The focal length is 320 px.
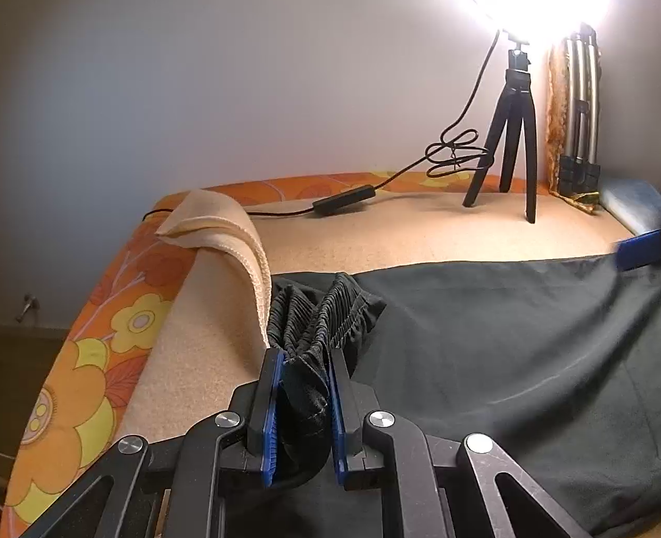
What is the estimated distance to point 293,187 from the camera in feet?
1.335

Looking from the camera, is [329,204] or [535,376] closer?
[535,376]

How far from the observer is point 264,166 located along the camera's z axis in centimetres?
42.8

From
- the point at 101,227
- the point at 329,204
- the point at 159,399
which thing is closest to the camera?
the point at 159,399

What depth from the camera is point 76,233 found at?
0.448 metres

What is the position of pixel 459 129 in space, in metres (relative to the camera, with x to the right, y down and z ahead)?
(0.186, -0.196, 0.398)

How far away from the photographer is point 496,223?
12.53 inches

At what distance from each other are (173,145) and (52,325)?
61.3 cm

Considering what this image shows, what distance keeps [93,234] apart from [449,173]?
23.62 inches

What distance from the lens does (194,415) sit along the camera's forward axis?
0.438 feet

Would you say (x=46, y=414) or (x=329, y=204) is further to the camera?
(x=329, y=204)

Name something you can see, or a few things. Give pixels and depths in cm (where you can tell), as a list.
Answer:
- cable [342, 200]
- orange flowered bedspread [86, 372]: 19.5 cm
- black tripod [512, 137]: 29.9 cm
- bunched elastic waistband [321, 315]
- beige blanket [414, 237]: 29.5 cm

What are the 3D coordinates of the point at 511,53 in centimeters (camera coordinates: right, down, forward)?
(24.6, -28.4, 30.4)

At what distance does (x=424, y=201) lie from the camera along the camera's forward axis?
1.175 ft

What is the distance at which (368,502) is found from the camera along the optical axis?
0.347 ft

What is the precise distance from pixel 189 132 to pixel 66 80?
0.232 m

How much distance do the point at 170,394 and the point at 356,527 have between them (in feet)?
0.370

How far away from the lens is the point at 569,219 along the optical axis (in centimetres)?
33.5
